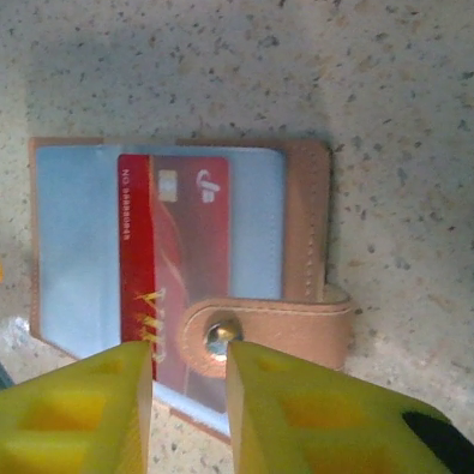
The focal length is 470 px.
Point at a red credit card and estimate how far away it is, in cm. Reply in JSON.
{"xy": [173, 197], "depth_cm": 16.2}
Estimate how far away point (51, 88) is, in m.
0.231
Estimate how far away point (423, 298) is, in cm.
11.8
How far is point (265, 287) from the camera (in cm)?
14.1
